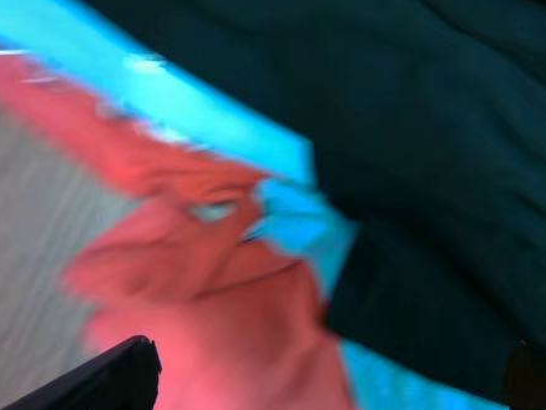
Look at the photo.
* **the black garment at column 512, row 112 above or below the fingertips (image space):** Above.
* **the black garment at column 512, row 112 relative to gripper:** 83 mm to the right, then 36 mm up, then 116 mm forward.
